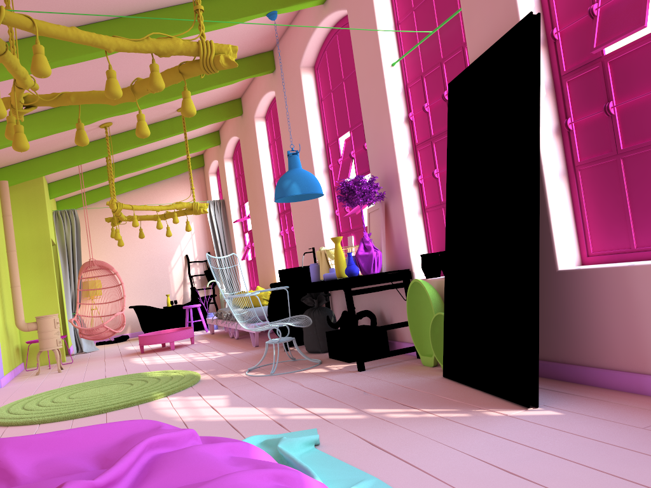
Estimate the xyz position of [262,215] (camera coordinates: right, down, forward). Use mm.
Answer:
(-1055, -587, 9502)

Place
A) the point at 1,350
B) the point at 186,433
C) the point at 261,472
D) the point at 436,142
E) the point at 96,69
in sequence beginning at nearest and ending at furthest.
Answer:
the point at 261,472 < the point at 186,433 < the point at 436,142 < the point at 96,69 < the point at 1,350

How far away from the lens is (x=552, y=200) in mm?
3556

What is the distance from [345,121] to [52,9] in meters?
3.20

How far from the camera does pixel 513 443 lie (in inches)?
101

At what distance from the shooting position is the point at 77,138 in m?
4.18

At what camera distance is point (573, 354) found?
3.49m

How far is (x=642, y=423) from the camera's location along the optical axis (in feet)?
8.54

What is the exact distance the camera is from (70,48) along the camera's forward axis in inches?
202

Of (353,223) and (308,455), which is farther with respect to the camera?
(353,223)

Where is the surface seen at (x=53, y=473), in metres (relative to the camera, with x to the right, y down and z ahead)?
(-0.87, 0.71, 1.80)

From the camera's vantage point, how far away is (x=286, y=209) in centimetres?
897

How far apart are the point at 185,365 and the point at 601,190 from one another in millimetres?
5109

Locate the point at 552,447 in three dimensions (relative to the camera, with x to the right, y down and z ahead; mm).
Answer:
(991, 860, 2466)

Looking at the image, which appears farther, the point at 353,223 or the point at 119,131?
the point at 119,131

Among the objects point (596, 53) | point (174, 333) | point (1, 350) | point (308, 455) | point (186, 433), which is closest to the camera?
point (186, 433)

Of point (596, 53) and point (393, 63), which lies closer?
point (596, 53)

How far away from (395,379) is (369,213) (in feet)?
6.52

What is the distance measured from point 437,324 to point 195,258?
997 centimetres

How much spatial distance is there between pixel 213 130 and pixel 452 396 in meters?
9.26

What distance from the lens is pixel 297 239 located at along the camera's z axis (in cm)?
800

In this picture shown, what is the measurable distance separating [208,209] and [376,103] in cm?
716

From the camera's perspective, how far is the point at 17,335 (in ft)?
29.5
